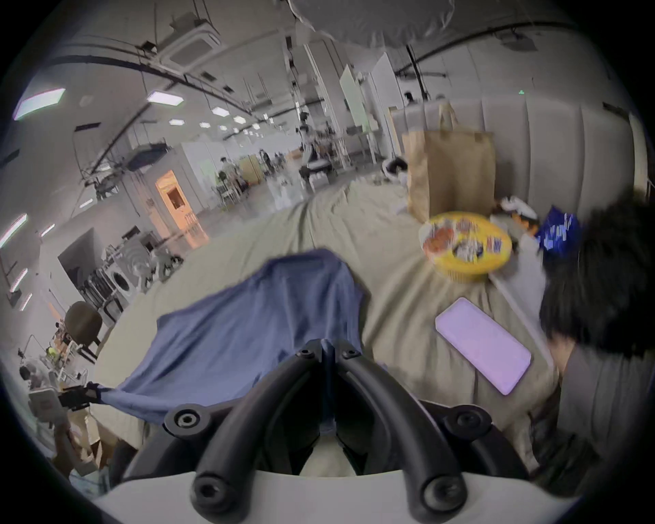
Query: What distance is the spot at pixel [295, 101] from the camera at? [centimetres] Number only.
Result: 531.9
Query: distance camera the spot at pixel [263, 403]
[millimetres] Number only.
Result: 55
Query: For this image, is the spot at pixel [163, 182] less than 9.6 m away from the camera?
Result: yes
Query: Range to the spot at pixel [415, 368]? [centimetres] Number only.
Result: 22.2
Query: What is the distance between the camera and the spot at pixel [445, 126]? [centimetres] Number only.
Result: 31.4
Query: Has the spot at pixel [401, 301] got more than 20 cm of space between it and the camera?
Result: yes
